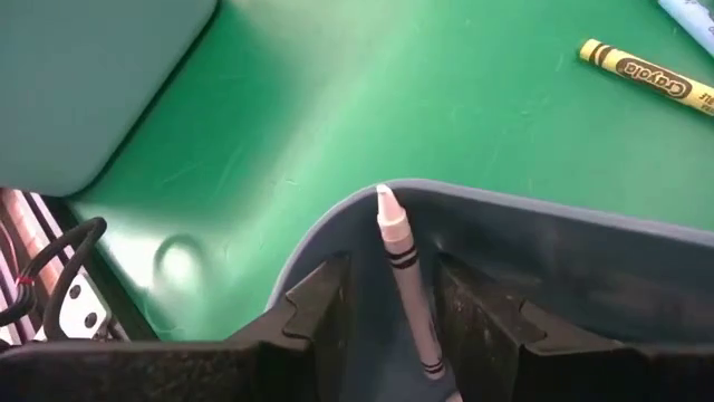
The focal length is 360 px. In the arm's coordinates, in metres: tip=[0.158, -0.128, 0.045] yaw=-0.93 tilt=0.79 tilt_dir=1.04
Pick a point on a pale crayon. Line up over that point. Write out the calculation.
Pale crayon: at (398, 262)
Going straight down, the gripper lands at: (393, 267)
Offset right in the picture ≈ 0.004 m
Offset up in the picture ≈ 0.000 m
Picture right, in the arm's axes = (cos(yaw), sin(yaw)) = (cos(-0.93), sin(-0.93)) = (0.598, -0.802)
Picture up, in the arm's axes = (-sin(yaw), cos(yaw)) = (0.802, 0.598)
Move = offset right × picture right + offset up × picture up = 0.004 × (0.598, -0.802) + 0.000 × (0.802, 0.598) = (0.002, -0.003) m
Target = tip + move = (0.158, -0.128) + (0.002, -0.003) = (0.160, -0.131) m
Length of the move = √(0.002² + (-0.003)²) = 0.004 m
Already lined up (within 0.02 m)? 0.004 < 0.02, so yes
